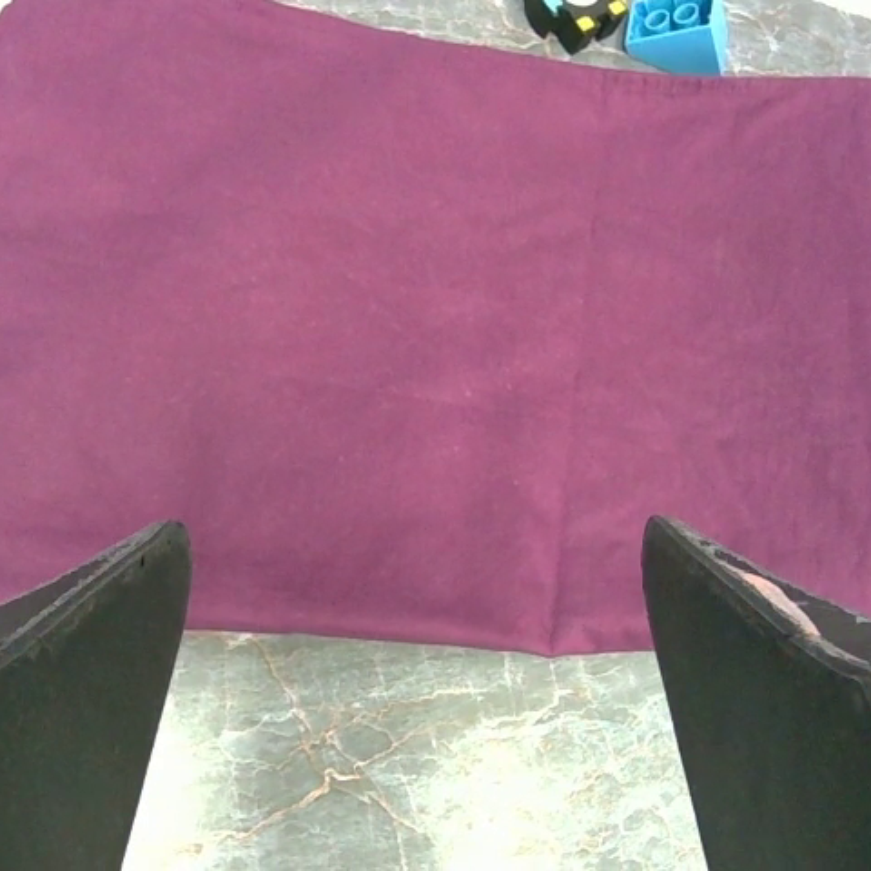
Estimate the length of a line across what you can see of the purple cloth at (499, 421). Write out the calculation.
True size ≈ 29.7 cm
Edge pixels: (488, 646), (519, 57)
Apparent size = √((519 − 488)² + (646 − 57)²) = 590 px
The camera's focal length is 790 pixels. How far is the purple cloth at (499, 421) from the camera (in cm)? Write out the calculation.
Distance from the camera = focal length × true size / apparent size = 790 × 29.7 / 590 = 39.8 cm
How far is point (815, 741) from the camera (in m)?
0.083
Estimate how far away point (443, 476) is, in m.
0.357
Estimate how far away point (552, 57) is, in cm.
43.6
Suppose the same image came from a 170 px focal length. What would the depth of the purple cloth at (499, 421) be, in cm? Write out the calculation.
Distance from the camera = focal length × true size / apparent size = 170 × 29.7 / 590 = 8.6 cm
